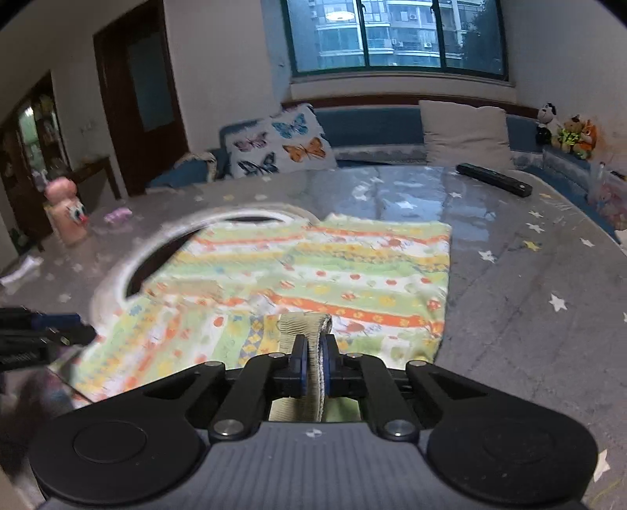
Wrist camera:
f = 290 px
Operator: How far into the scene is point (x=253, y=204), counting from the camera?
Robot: 47 cm
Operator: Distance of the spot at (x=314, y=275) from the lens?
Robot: 28 cm
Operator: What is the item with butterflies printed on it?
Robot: It is a white cushion.
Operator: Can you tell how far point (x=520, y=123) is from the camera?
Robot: 139 cm
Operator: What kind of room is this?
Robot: A living room
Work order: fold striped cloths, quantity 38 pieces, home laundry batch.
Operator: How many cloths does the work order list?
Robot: 38 pieces
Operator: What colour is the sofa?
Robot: The sofa is blue.
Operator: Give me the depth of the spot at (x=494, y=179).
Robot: 44 cm
